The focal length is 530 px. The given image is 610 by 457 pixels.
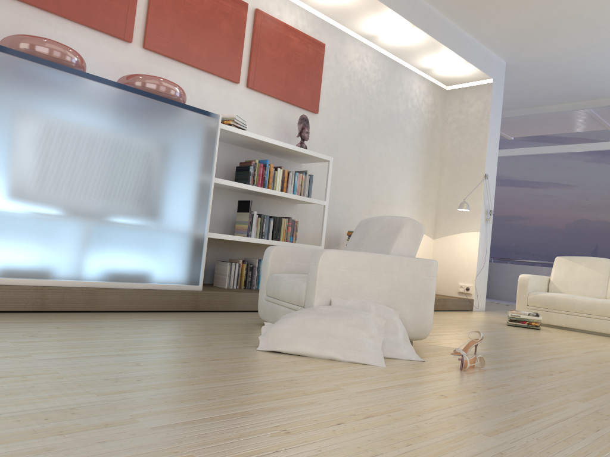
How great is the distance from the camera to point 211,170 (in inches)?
163

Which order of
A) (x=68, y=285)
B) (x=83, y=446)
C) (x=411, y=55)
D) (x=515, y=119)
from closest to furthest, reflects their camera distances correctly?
(x=83, y=446) < (x=68, y=285) < (x=411, y=55) < (x=515, y=119)

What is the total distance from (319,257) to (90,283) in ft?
5.20

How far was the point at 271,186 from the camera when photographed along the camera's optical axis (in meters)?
4.95

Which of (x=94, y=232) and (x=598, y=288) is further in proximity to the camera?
(x=598, y=288)

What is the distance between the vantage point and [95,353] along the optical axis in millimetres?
2306

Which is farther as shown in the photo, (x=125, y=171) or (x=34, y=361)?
(x=125, y=171)

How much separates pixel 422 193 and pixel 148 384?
609cm

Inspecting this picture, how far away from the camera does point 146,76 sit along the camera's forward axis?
3.88 meters

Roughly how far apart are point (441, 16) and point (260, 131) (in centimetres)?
281

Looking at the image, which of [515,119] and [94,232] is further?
[515,119]

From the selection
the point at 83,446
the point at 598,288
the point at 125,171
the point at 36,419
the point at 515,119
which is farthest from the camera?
the point at 515,119

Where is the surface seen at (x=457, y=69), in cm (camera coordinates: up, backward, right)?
(215, -714, 207)

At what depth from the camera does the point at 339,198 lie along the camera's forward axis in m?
6.24

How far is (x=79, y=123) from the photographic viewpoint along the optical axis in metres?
3.41

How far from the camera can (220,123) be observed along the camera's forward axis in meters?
4.19

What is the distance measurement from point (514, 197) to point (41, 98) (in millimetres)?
12332

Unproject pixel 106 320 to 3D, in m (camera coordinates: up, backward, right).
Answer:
(-0.56, -3.24, -1.22)

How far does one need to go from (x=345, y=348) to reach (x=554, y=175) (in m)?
12.4

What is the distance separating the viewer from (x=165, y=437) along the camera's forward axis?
1.41 metres

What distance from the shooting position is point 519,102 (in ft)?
30.4

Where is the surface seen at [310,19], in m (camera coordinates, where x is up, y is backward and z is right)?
(2.29, -5.79, 0.06)

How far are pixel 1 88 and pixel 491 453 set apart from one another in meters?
3.15
